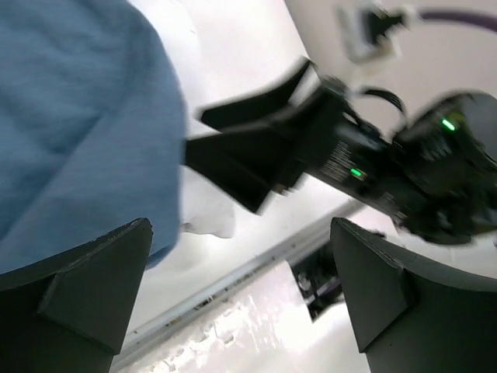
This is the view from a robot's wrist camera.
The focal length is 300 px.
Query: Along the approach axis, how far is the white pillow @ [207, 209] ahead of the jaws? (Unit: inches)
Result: I'd say 5.0 inches.
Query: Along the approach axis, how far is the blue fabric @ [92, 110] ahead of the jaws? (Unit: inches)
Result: I'd say 4.5 inches.
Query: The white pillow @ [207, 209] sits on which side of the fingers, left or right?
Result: It's left for the white pillow @ [207, 209].
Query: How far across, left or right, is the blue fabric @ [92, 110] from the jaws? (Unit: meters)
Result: Estimate: 0.117 meters left.
